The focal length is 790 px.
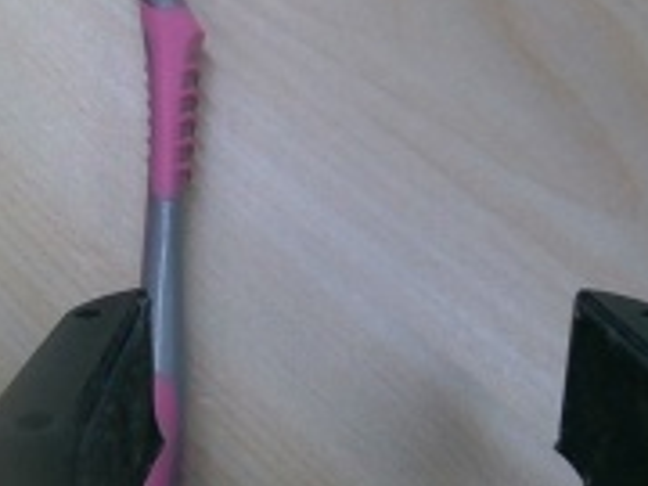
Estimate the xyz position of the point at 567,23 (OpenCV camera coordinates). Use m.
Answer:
(0.048, -0.043, 0.160)

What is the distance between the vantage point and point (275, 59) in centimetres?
15.8

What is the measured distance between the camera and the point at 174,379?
0.455ft

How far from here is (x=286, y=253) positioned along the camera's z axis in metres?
0.148

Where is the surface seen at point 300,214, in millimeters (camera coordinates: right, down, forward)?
(-5, -5, 150)

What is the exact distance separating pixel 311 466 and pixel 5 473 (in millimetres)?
80

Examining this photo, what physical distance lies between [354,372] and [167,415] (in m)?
0.035

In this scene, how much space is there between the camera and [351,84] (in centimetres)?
15.7

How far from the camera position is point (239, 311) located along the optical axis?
145 mm

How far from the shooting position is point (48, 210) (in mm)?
149

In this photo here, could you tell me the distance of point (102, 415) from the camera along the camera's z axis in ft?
0.246

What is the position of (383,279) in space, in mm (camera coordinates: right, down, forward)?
(11, 7, 147)

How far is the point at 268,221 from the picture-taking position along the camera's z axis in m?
0.149

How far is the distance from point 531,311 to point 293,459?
5.1cm

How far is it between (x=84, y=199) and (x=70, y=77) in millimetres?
26

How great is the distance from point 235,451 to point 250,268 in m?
0.034

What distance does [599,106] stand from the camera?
156 mm

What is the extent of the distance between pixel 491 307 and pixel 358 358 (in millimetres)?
26
